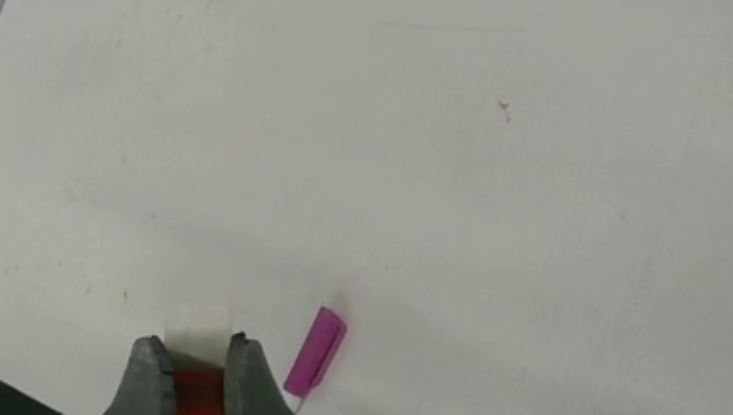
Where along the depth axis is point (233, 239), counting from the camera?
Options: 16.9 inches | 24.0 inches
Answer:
16.9 inches
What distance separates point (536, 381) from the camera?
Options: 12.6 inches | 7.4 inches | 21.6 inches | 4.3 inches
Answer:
12.6 inches
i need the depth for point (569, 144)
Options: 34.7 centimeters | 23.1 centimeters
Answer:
34.7 centimeters
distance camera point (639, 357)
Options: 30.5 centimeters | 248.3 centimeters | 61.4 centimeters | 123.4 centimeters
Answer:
30.5 centimeters
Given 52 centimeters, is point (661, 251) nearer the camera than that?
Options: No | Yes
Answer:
Yes
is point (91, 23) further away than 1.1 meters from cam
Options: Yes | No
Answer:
No
